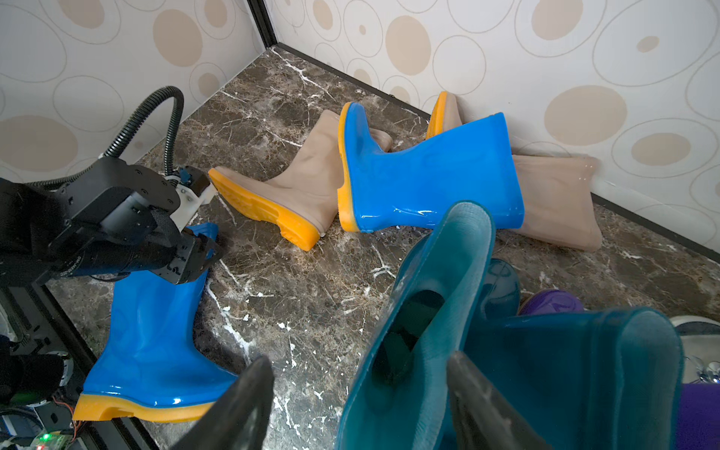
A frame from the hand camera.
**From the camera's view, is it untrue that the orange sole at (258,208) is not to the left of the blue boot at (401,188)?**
Yes

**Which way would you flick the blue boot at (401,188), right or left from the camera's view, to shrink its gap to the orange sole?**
Left

